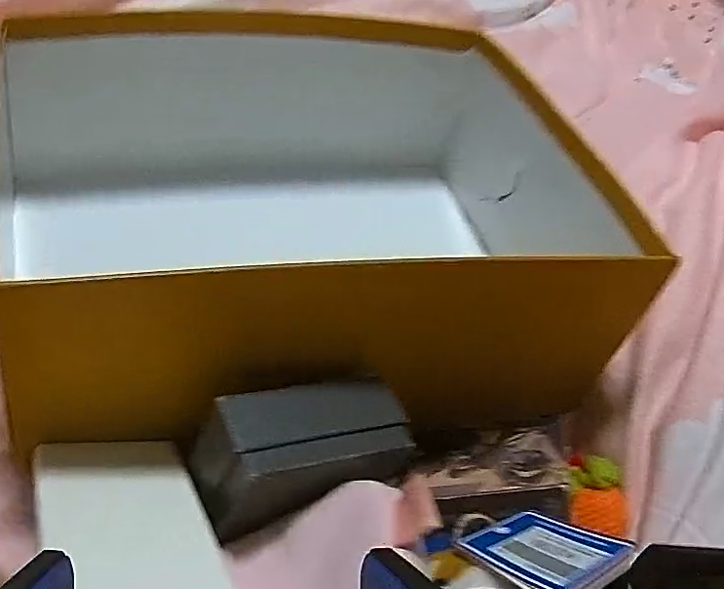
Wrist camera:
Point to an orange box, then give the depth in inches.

311,345, 10.7 inches

